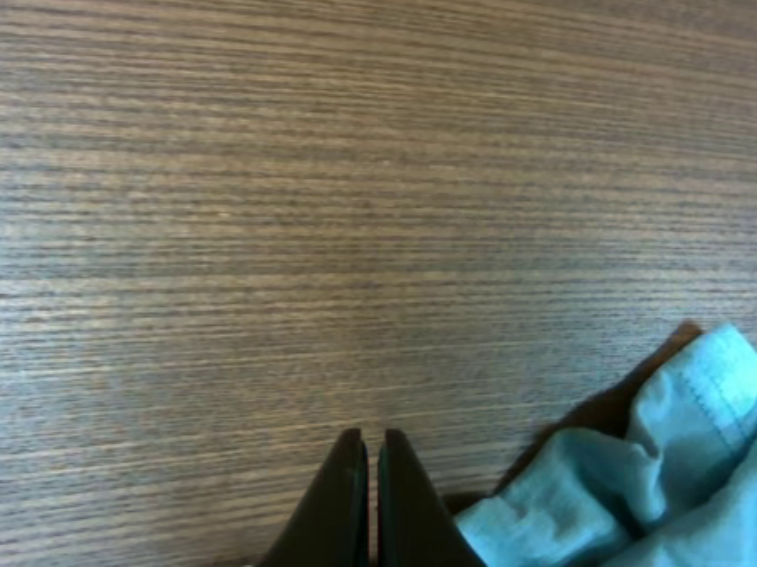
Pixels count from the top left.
<question>In your own frame, how far and which ways do you need to move to touch the blue cloth at pixel (728, 487)?</question>
<answer>Right 3.3 inches / down 1.3 inches / forward 0.9 inches.</answer>
